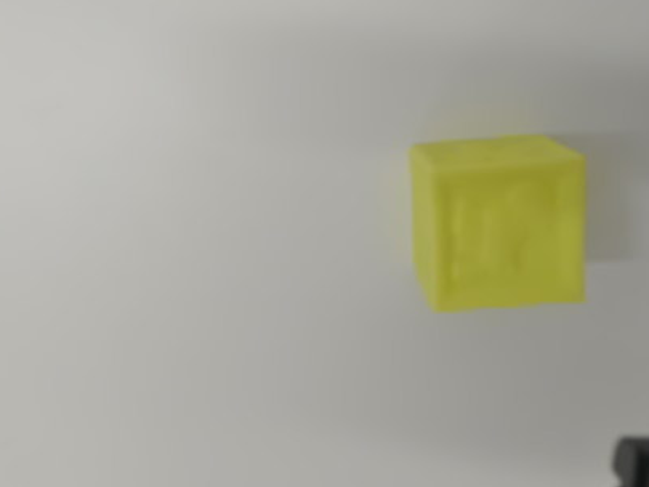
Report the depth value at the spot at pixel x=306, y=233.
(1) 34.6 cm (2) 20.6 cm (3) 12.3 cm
(1) 34.6 cm
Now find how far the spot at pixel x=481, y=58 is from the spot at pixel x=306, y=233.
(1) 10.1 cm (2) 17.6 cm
(1) 10.1 cm
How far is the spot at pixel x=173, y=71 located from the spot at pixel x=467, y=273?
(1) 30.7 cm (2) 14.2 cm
(2) 14.2 cm
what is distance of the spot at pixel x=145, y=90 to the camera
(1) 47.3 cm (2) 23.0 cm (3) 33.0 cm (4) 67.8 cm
(3) 33.0 cm
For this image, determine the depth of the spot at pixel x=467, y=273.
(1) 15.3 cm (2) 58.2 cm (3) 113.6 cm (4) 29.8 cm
(4) 29.8 cm
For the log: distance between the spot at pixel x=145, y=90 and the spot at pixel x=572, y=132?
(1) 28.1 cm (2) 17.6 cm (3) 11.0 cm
(2) 17.6 cm
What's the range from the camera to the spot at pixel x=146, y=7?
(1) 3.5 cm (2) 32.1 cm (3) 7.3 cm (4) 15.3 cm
(2) 32.1 cm
